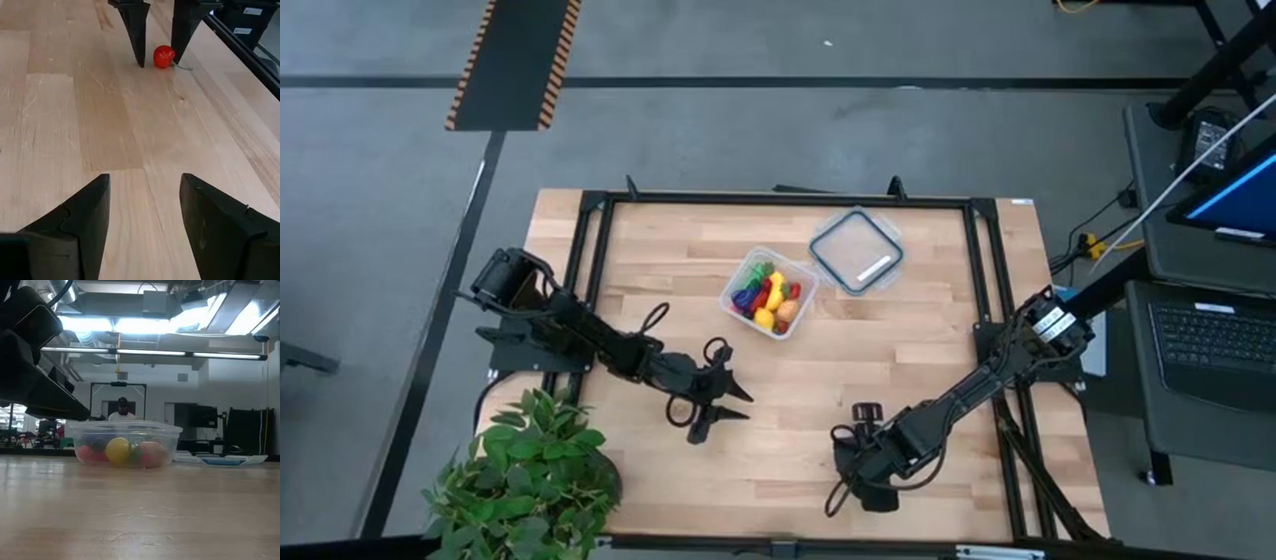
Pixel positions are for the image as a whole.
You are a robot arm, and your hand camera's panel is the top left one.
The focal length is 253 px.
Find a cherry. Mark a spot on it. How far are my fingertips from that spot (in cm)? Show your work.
Where the fingertips would meet: at (141, 186), depth: about 11.0 cm
Cherry: at (162, 56), depth: about 29.3 cm
Ahead = object depth - fingertip depth = 29.3 - 11.0 = 18.3 cm
Right of the fingertips: about 4.2 cm
Down from the fingertips: about -12.0 cm
Straight-line distance = sqrt(ahead^2 + right^2 + down^2) = sqrt(18.3^2 + 4.2^2 + (-12.0)^2) = 22.3 cm
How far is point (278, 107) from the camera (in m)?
0.28
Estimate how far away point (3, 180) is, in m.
0.17
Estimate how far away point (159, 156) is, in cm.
20.5
